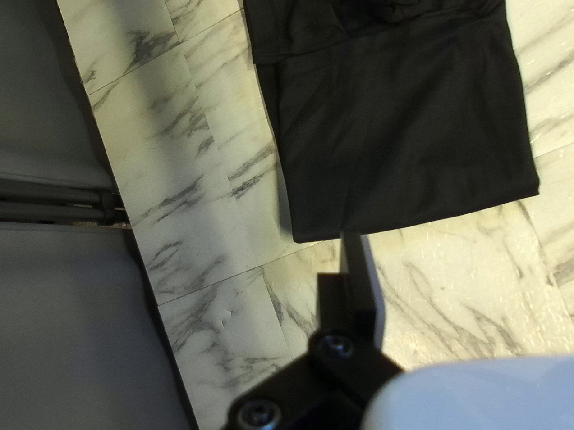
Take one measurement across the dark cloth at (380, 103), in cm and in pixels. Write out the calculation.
Real span ~ 27.7 cm
Opposite edges: (271, 122), (520, 80)
Span in pixels = sqrt((520 - 271)**2 + (122 - 80)**2) = 253 px
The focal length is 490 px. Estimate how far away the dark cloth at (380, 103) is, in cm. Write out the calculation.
Depth = focal length * real span / span in pixels = 490 * 27.7 / 253 = 53.6 cm
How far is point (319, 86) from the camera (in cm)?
57.3
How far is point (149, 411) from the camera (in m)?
0.591
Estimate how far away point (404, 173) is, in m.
0.529
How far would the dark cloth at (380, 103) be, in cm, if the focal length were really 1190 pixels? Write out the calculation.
Depth = focal length * real span / span in pixels = 1190 * 27.7 / 253 = 130.3 cm
